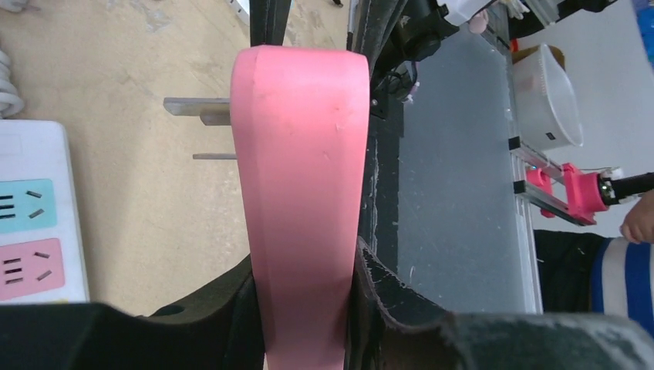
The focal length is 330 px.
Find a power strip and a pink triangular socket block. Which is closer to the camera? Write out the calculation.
Power strip: pixel (42, 256), depth ≈ 22.0 cm
Pink triangular socket block: pixel (301, 95), depth ≈ 7.2 cm
Depths: 7.2 < 22.0
Closer: pink triangular socket block
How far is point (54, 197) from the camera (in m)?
0.230
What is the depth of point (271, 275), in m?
0.097
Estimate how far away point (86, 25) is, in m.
0.293
